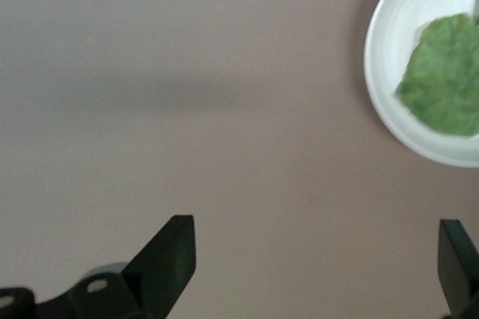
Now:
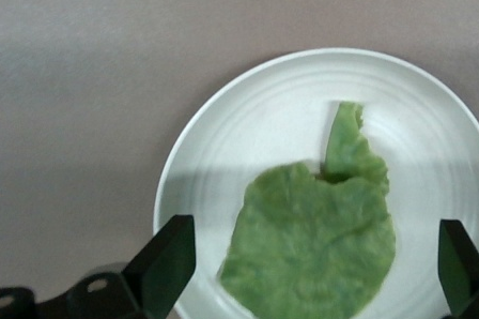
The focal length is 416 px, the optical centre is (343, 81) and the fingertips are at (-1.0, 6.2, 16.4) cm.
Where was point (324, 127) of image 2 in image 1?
out of view
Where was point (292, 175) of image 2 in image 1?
[454, 23]
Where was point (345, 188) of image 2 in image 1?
out of view
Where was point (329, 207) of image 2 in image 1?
out of view
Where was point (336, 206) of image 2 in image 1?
out of view
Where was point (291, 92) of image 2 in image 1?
out of view
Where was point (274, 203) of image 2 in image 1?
[441, 42]
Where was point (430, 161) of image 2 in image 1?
out of view
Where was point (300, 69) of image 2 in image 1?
out of view
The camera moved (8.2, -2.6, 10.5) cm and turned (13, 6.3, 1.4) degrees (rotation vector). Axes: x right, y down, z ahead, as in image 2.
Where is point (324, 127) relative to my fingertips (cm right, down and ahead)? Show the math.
Match in image 1: out of view, so can't triangulate
Estimated depth ~ 24.4 cm
Right of the camera = (x - centre x) * depth / focal length = (324 - 343) * 24.4 / 416 = -1.1 cm
Down from the camera = (y - centre y) * depth / focal length = (127 - 81) * 24.4 / 416 = 2.7 cm
Offset = (right, down, depth) - fingertips = (-1.1, 2.7, 24.4) - (-1.0, 6.2, 16.4) = (-0.1, -3.5, 8.0) cm
Would the fingertips close on that exact spot? no
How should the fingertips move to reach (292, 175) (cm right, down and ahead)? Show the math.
Match in image 1: (454, 23)
Lens distortion: small
Without the rotation = (454, 23) rotated by (-13, -6.3, -1.4) degrees = (405, 116)
Shift in x = 405 - 292 = 113 px
Pixels from centre = 405 - 343 = 62 px
Depth = (focal length * move right - pixels from centre * move ahead) / shift = (416 * 8.2 - 62 * 10.5) / 113 = (3411.2 - 651) / 113 = 2760.2 / 113 = 24.4 cm
Right of the camera = (x - centre x) * depth / focal length = (292 - 343) * 24.4 / 416 = -3.0 cm
Down from the camera = (y - centre y) * depth / focal length = (175 - 81) * 24.4 / 416 = 5.5 cm
Offset = (right, down, depth) - fingertips = (-3.0, 5.5, 24.4) - (-1.0, 6.2, 16.4) = (-2.0, -0.7, 8.0) cm
Would the fingertips close on that exact spot? no
